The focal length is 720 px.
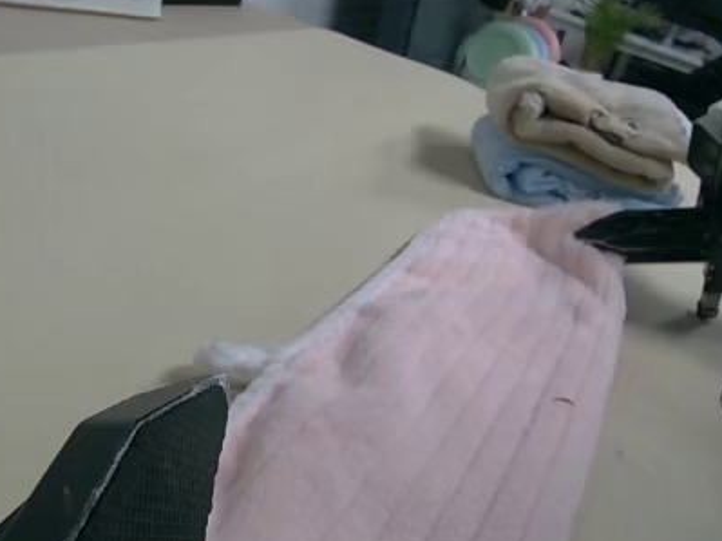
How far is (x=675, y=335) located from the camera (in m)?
0.383

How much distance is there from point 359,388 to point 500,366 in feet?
0.247

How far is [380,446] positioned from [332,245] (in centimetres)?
16.4

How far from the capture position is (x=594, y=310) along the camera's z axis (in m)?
0.368

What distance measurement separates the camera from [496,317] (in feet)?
1.093

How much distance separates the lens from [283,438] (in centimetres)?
22.2

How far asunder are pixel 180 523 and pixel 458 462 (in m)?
0.167

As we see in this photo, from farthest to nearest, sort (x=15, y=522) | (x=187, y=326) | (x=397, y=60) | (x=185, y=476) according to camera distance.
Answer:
(x=397, y=60), (x=187, y=326), (x=185, y=476), (x=15, y=522)

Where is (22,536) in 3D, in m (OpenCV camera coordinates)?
(-0.030, 0.023, 0.062)

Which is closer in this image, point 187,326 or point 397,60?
point 187,326

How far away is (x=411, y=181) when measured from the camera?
506 millimetres

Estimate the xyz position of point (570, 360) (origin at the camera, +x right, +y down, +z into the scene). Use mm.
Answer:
(97, 42, 319)

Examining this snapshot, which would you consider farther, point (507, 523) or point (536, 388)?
point (536, 388)

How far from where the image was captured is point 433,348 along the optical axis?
290mm

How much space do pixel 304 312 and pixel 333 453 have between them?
97mm

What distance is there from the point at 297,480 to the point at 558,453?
104mm

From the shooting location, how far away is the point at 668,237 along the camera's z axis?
1.263 ft

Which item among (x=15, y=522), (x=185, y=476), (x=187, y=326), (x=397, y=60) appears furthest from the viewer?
(x=397, y=60)

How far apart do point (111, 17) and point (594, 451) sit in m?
0.633

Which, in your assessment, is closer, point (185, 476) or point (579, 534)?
point (185, 476)

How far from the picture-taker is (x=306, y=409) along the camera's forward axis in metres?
0.233

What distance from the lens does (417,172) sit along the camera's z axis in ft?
1.723

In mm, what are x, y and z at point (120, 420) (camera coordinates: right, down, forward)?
(-26, 16, 78)
